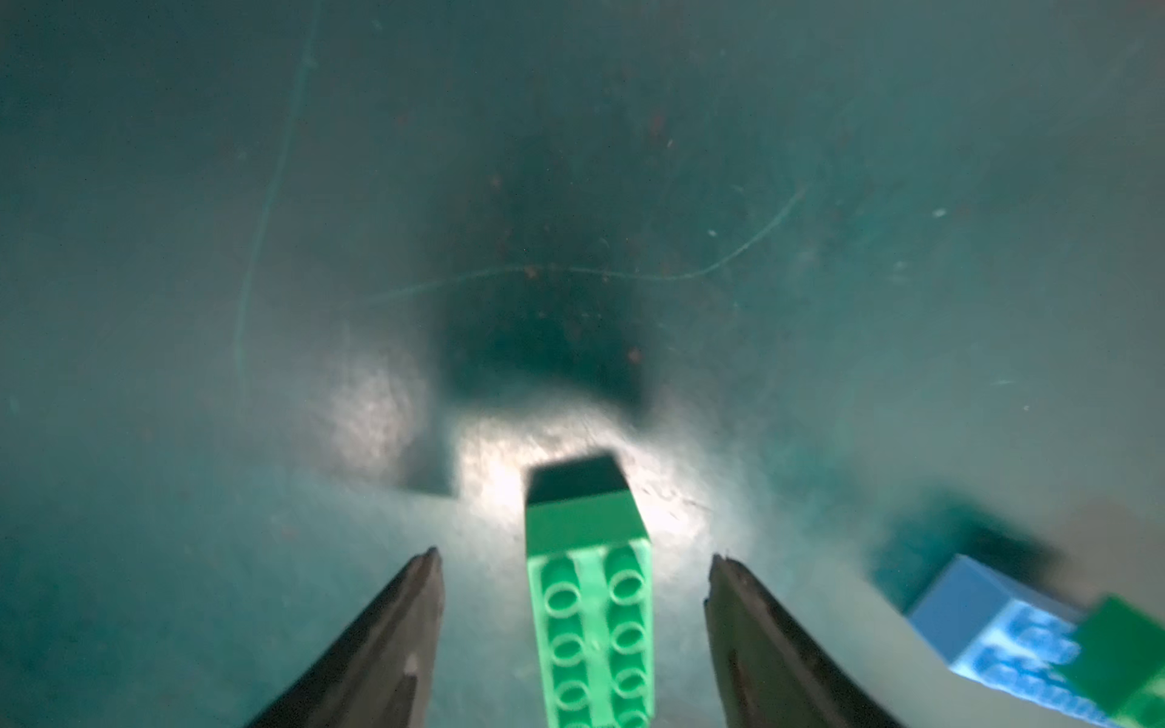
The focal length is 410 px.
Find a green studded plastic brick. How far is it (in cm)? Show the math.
Location: (588, 547)
Edge pixels: (531, 600), (651, 596)
Span in pixels = sqrt((651 - 531)^2 + (600 - 596)^2) = 120 px
Real span: about 3.0 cm
Distance from the camera = focal length * real span / span in pixels = 410 * 3.0 / 120 = 10.2 cm
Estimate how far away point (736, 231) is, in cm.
9.9
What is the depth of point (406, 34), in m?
0.079
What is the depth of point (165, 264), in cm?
8.6
